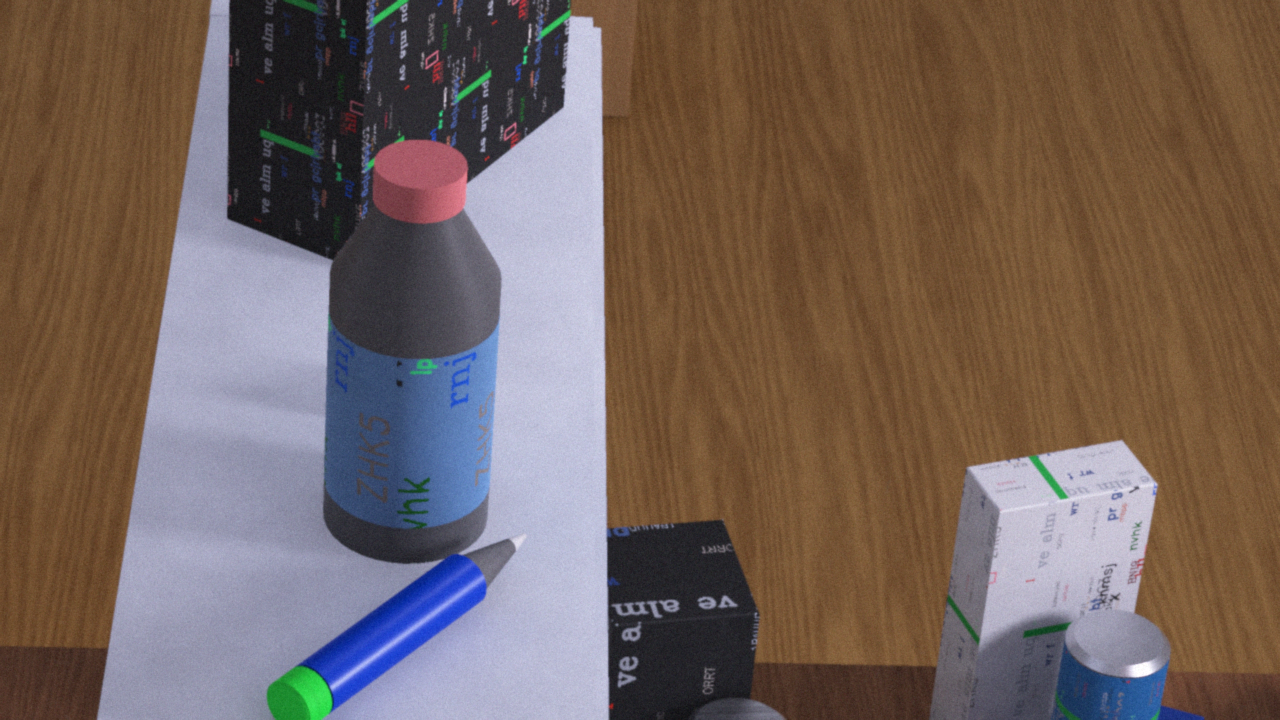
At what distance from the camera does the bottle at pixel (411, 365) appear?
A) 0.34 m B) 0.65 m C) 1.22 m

C

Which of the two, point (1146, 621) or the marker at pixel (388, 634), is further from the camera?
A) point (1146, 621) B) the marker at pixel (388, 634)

A

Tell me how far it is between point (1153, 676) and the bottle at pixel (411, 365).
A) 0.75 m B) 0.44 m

A

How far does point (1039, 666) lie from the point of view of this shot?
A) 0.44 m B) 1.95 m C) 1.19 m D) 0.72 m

B

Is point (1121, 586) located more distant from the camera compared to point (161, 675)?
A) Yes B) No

A

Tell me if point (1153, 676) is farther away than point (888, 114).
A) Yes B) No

B

